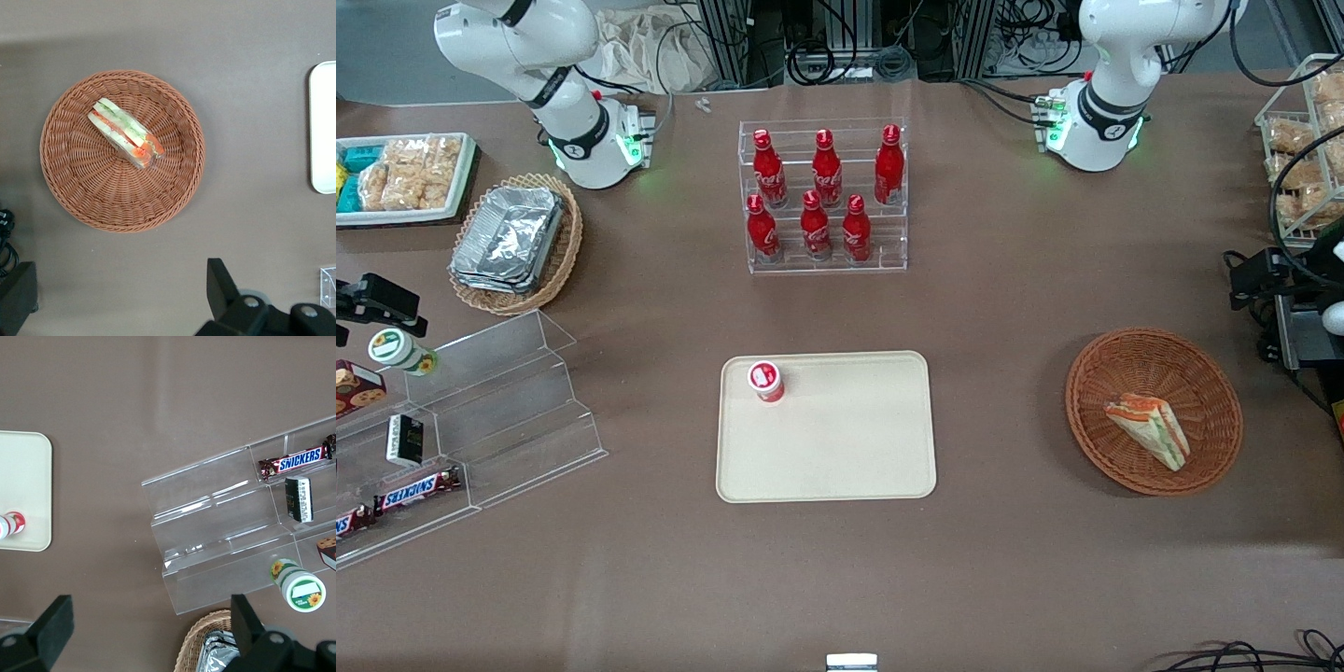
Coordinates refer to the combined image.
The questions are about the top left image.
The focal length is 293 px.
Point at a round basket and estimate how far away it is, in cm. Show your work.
Pixel: (73, 173)
Edge pixels: (40, 151), (205, 151)
Apparent size = 205 - 40 = 165 px
Physical size ≈ 29.3 cm
Distance = focal length * physical size / apparent size = 293 * 29.3 / 165 = 52.0 cm
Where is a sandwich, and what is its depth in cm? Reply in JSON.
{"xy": [126, 133], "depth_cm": 46.1}
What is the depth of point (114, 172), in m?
0.569
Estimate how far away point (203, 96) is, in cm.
56.9
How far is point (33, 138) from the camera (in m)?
0.563
